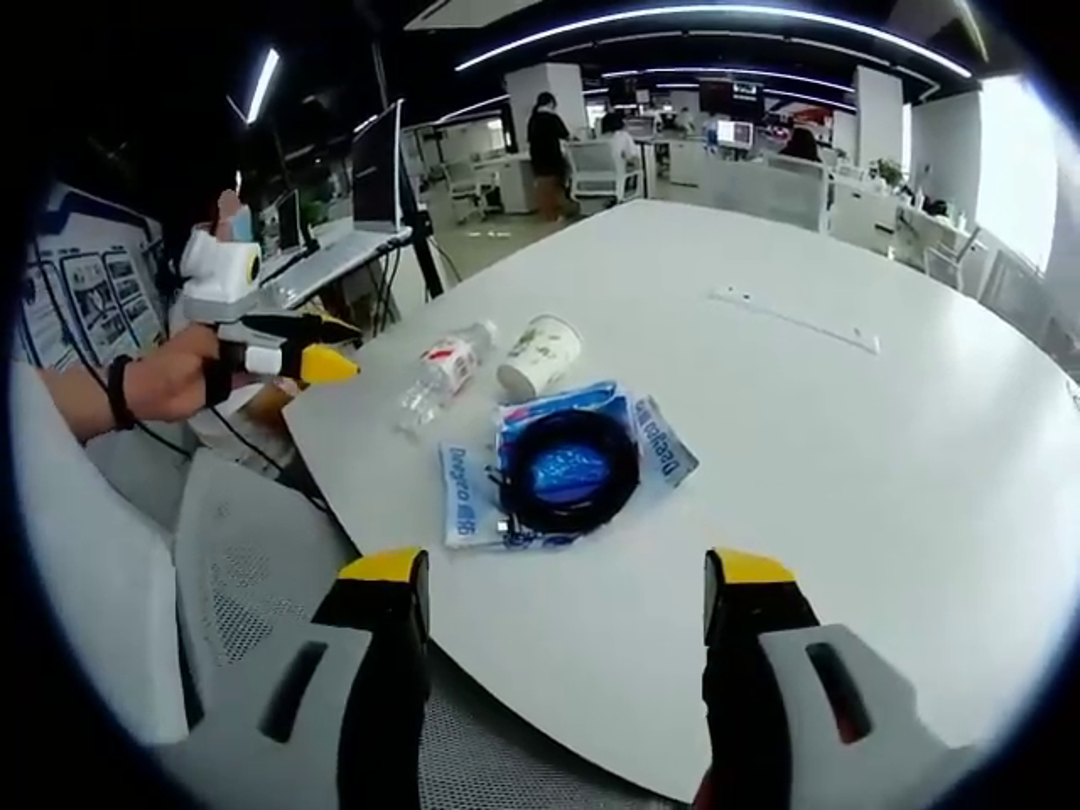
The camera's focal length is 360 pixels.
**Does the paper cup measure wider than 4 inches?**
No.

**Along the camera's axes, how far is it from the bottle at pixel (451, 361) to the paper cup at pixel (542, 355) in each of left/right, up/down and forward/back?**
Right 4 inches, up 0 inches, back 1 inch.

